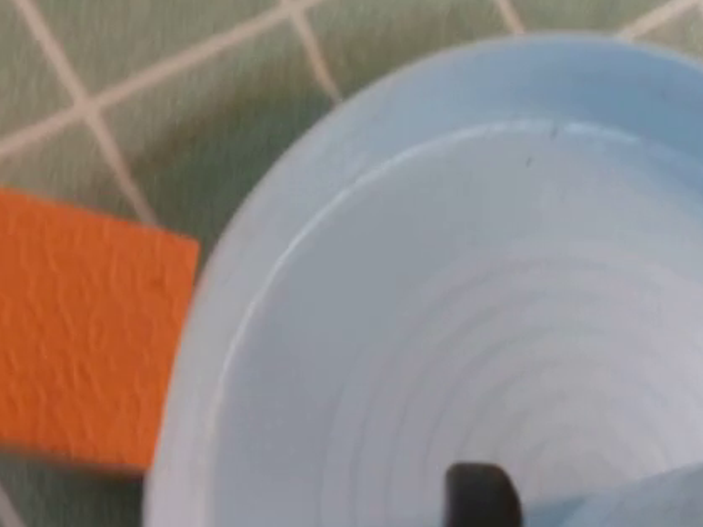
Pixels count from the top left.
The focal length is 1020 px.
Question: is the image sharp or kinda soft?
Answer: Soft, slightly blurry

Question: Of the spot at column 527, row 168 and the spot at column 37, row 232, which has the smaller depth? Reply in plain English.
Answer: Closer: the spot at column 37, row 232

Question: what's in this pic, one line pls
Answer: A close-up of a pale round dish-like object with concentric rings, next to an orange textured piece on a green surface with light crossing lines.

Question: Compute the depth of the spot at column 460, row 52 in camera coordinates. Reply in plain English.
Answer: Estimated at 213 millimetres.

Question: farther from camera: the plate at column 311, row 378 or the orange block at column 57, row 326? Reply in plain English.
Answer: The plate, by depth.

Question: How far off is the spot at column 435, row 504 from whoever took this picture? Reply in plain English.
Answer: Somewhere near 201 millimetres.

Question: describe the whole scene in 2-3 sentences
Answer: A pale bluish-white round object with faint concentric rings fills most of the view, and an orange piece with a wrinkled texture sits to its left. Both are on a green surface with light lines crossing it. A dark rounded tip, possibly part of the gripper, pokes in at the bottom edge.

